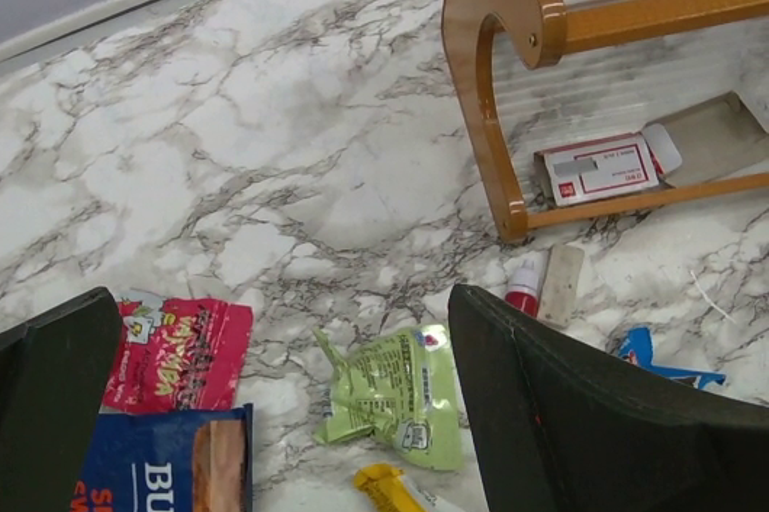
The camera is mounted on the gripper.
Distance from the fingertips to the small white-red box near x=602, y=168: 311 millimeters.
The blue packet near x=164, y=488 lies to the gripper's left.
The lateral offset of the green packet near x=393, y=395 from the gripper fingertips is 58 millimeters right.
Projected onto the approach axis, the distance from the fingertips to the blue packet near x=164, y=488 comes to 16 millimeters.
